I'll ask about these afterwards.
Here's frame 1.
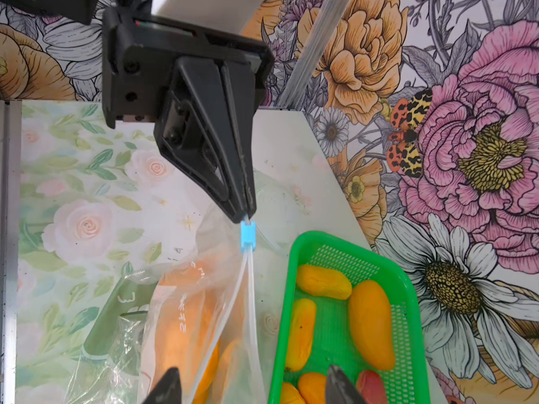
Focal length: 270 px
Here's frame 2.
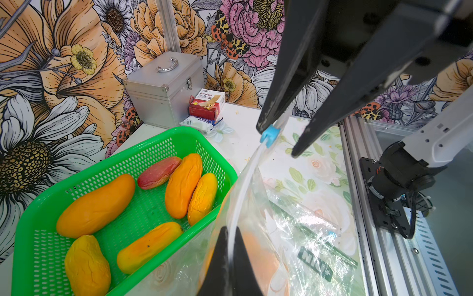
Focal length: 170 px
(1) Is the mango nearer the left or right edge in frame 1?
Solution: right
